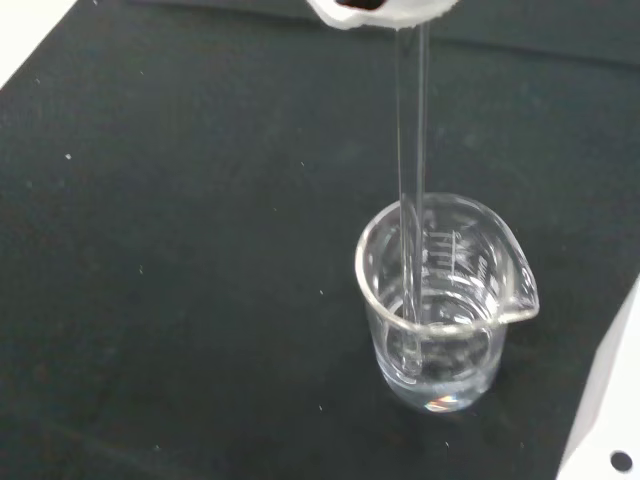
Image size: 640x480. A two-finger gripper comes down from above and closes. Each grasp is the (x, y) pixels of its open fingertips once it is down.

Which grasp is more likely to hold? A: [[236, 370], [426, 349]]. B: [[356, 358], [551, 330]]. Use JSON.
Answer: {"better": "B", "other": "finger_hits_object"}

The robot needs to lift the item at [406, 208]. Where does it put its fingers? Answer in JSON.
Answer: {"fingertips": [[343, 281], [545, 293]]}

